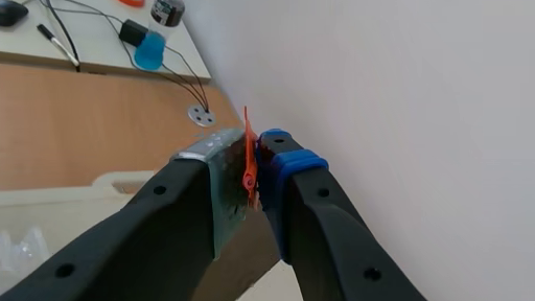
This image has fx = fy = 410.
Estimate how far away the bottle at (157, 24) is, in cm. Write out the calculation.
Actual size ≈ 5.7 cm
Endpoints: (149, 21), (172, 31)
Apparent size = sqrt((172 - 149)^2 + (31 - 21)^2) = 25 px
Depth = focal length * actual size / apparent size = 410 * 5.7 / 25 = 93.5 cm
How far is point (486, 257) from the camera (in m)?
0.610
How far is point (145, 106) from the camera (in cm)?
92.3
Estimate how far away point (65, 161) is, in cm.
71.9
